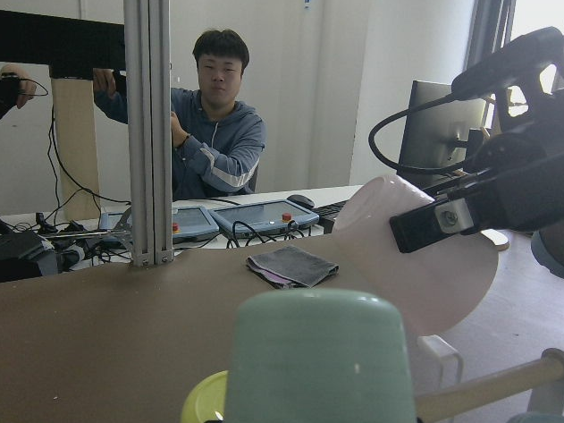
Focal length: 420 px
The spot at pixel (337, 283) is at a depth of 701 mm.
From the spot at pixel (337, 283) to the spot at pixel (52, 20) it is 966 mm.
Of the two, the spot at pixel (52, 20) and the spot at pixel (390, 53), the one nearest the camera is the spot at pixel (52, 20).
